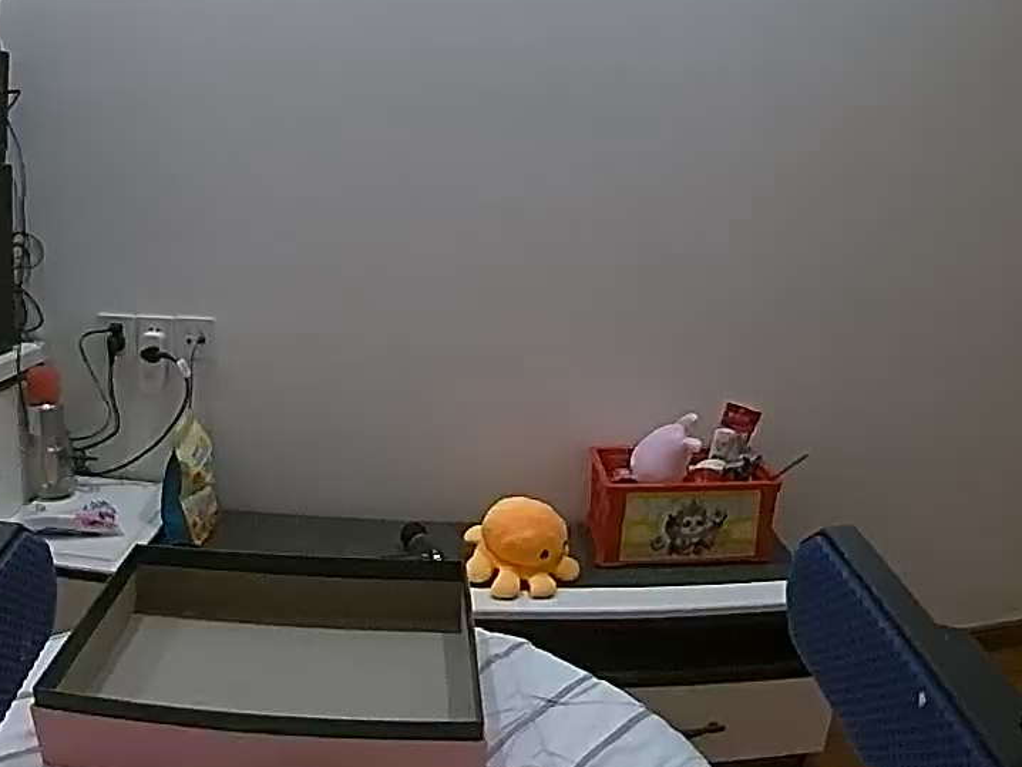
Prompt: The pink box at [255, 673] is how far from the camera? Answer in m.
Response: Roughly 0.606 m.

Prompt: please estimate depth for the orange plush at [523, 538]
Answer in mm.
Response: 1401 mm from the camera.

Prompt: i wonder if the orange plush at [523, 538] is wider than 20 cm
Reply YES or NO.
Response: NO

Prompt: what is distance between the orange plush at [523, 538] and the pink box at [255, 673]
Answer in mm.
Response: Around 858 mm, point to point.

